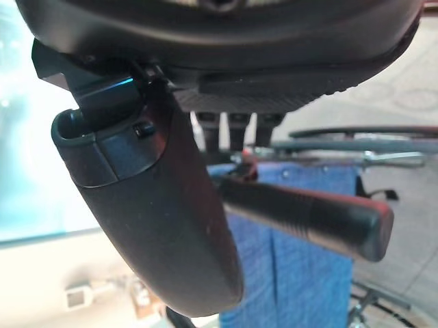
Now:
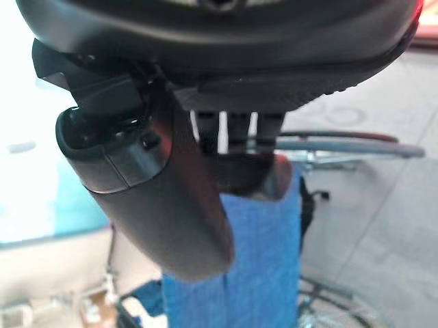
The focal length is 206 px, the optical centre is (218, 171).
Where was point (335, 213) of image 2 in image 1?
[403, 215]
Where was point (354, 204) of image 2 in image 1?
[427, 206]
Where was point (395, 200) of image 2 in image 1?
out of view
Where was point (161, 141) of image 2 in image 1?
on the gripper
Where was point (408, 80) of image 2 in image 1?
out of view
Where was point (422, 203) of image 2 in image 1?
out of view
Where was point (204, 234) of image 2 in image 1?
on the gripper
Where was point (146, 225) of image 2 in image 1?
on the gripper
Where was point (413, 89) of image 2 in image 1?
out of view
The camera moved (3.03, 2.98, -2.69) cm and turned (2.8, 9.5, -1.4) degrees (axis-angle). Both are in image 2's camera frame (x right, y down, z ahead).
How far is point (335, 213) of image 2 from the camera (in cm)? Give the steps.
In image 1: (403, 215)
Lens distortion: small
Without the rotation = (403, 215) rotated by (-2.8, -9.5, 1.4) degrees = (349, 223)
Shift in x = 349 - 335 = 14 px
Pixels from centre = 349 - 218 = 131 px
Depth = (focal length * move right - pixels from centre * move ahead) / shift = (206 * 3.03 - 131 * (-2.69)) / 14 = (624.18 - (-352.39)) / 14 = 976.57 / 14 = 69.8 cm
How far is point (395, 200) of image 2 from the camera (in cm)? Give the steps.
In image 1: out of view, so can't triangulate
Depth by eye ≈ 58.0 cm
